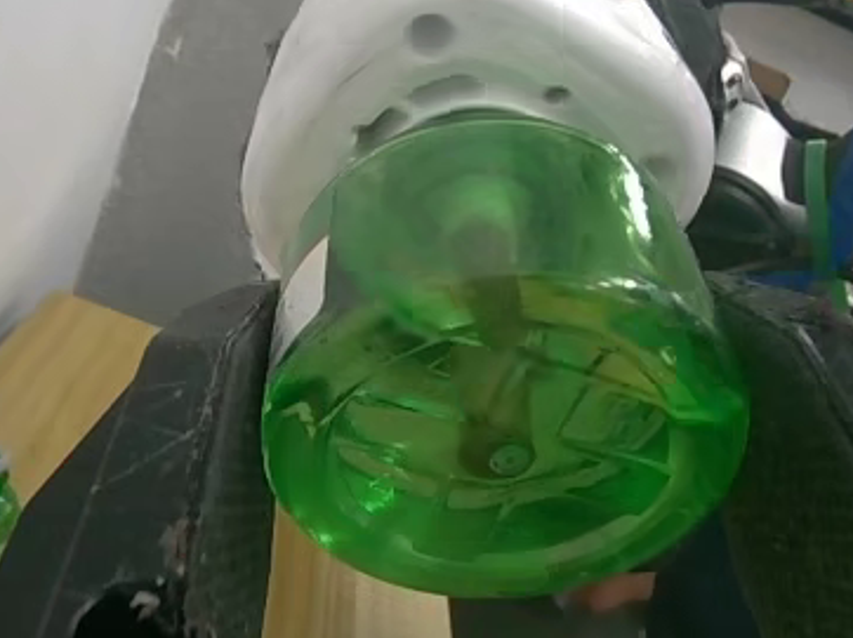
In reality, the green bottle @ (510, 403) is 1.5 in wide.
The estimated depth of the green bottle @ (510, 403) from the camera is 3.2 in.
